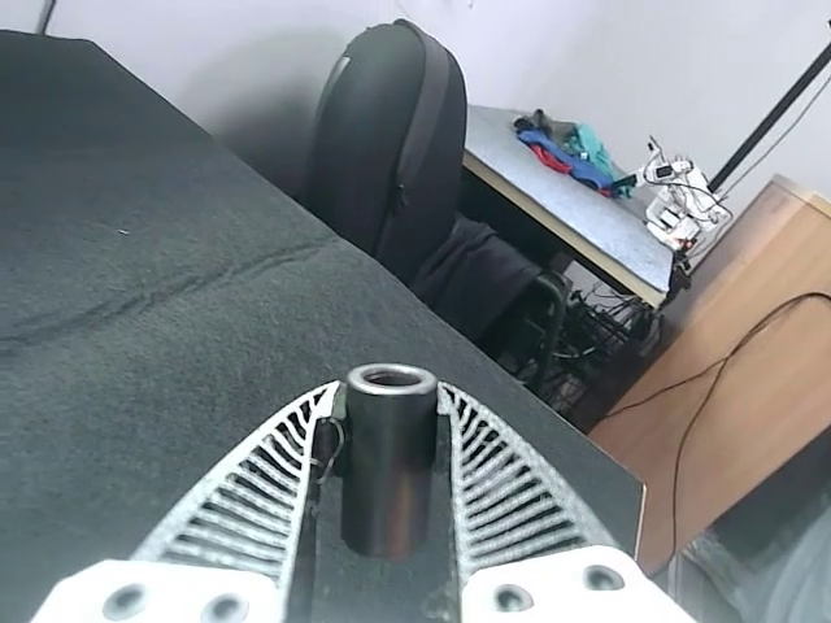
In real life, the upright dark sleeve is about 1.6 inches long.
A grasp on the upright dark sleeve requires a jaw opening of about 0.7 inches.
In terms of distance to the camera, between the backpack and the upright dark sleeve the larger belongs to the backpack.
